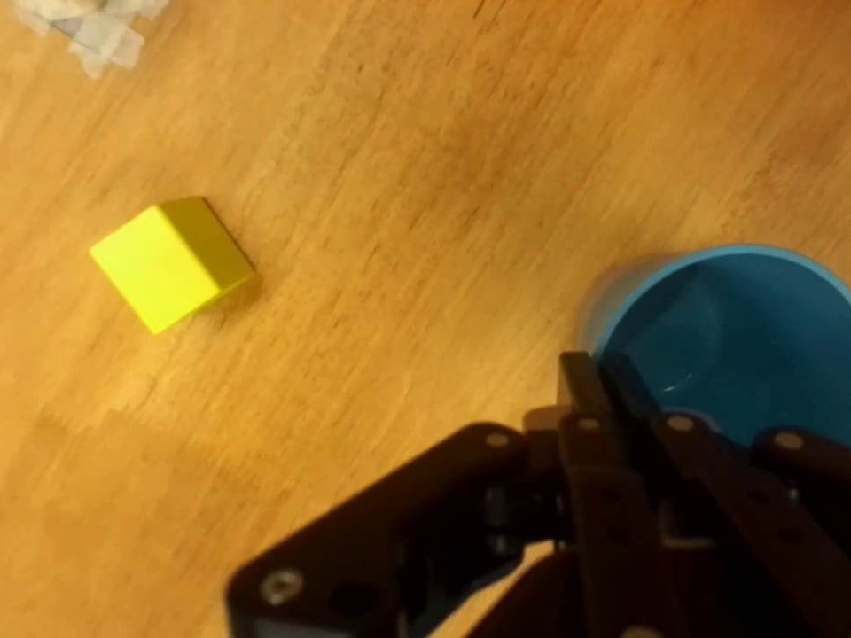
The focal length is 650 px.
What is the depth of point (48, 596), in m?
0.265
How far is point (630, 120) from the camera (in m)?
0.237
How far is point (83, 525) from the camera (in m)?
0.260
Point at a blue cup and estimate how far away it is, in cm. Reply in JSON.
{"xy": [726, 326], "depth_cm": 23.0}
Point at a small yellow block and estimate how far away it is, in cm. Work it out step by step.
Pixel: (171, 260)
Edges: (123, 295), (222, 227)
Size in pixels = sqrt((222 - 123)^2 + (295 - 227)^2) = 120 px
Physical size: about 4.0 cm
Distance from the camera = focal length * physical size / size in pixels = 650 * 4.0 / 120 = 21.7 cm
